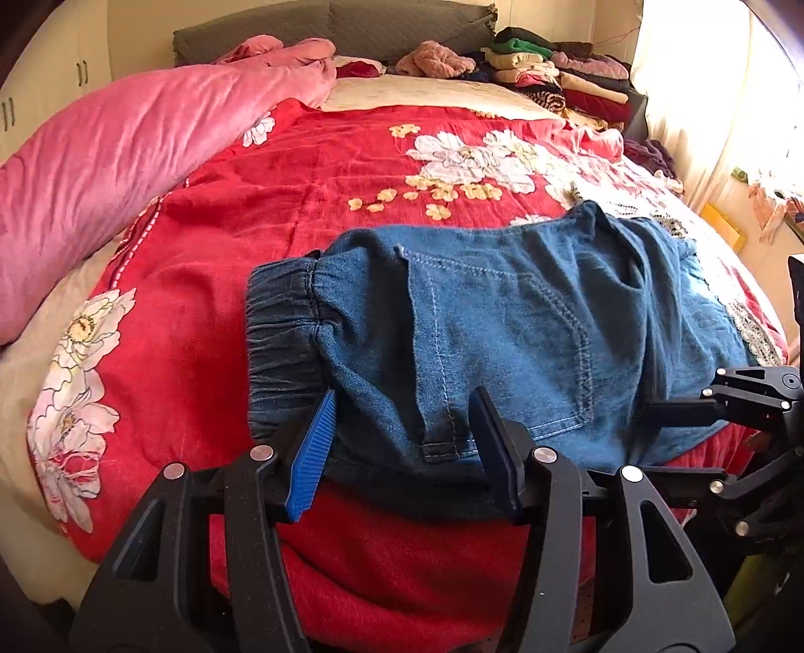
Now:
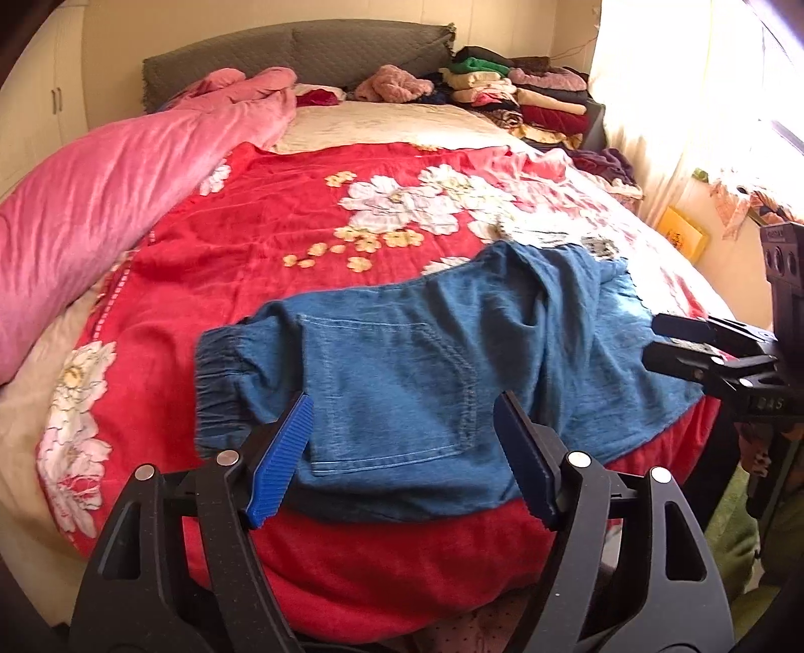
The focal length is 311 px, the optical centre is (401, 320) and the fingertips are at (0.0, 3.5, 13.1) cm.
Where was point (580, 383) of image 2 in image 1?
[676, 357]
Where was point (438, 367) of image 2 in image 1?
[550, 325]
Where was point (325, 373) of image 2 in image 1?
[434, 323]
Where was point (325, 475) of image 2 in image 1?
[440, 461]
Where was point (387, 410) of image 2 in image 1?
[505, 372]
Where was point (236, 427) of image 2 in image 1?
[315, 398]
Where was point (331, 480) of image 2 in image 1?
[447, 467]
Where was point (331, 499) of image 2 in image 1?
[438, 492]
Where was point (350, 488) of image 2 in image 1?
[469, 476]
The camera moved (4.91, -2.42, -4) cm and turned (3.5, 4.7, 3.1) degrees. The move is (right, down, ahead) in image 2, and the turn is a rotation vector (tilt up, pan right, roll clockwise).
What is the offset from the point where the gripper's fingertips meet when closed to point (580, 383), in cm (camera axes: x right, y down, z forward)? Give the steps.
In image 1: (676, 357)
Lens distortion: too large to triangulate
Depth ≈ 22.0 cm
Right of the camera ≈ 14.7 cm
Down from the camera ≈ 5.1 cm
From the fingertips = (right, down, depth) − fingertips = (14.7, 5.1, 22.0) − (0.0, 3.5, 13.1) = (14.7, 1.6, 8.9) cm
Would the fingertips close on that exact spot? no
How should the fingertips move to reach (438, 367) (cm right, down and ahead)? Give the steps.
In image 1: (550, 325)
Lens distortion: too large to triangulate
Depth ≈ 21.9 cm
Right of the camera = (x − centre x) × depth / focal length = (438 − 401) × 21.9 / 311 = 2.6 cm
Down from the camera = (y − centre y) × depth / focal length = (367 − 320) × 21.9 / 311 = 3.3 cm
From the fingertips = (right, down, depth) − fingertips = (2.6, 3.3, 21.9) − (0.0, 3.5, 13.1) = (2.6, -0.2, 8.8) cm
Would the fingertips close on that exact spot? no
